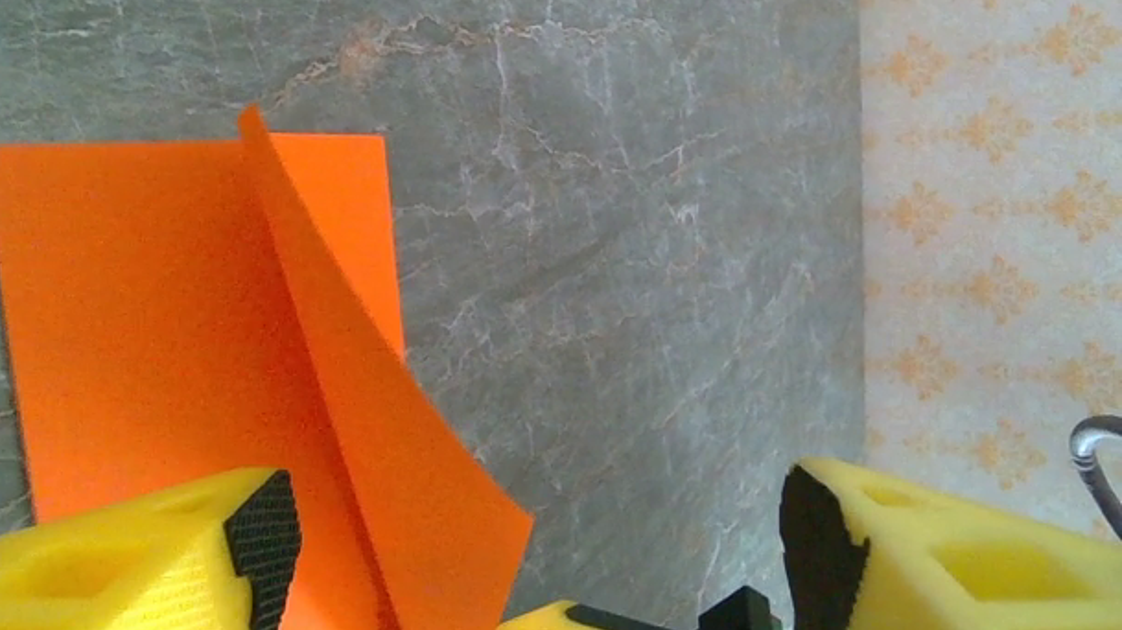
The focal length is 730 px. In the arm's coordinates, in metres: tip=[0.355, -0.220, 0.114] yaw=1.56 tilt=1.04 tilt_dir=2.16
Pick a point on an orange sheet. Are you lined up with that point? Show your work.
Orange sheet: at (203, 310)
Spot straight below the gripper: (153, 416)
Offset right in the picture ≈ 0.011 m
Offset up in the picture ≈ 0.022 m
Picture right, in the arm's axes = (cos(yaw), sin(yaw)) = (cos(1.56), sin(1.56)) = (0.011, 1.000)
Picture up, in the arm's axes = (-sin(yaw), cos(yaw)) = (-1.000, 0.011)
Move = offset right × picture right + offset up × picture up = 0.011 × (0.011, 1.000) + 0.022 × (-1.000, 0.011) = (-0.022, 0.011) m
Goal = tip + move = (0.355, -0.220) + (-0.022, 0.011) = (0.333, -0.209) m
Length of the move = √((-0.022)² + 0.011²) = 0.025 m
Lined up (within 0.02 m)? 0.025 ≥ 0.02, so no
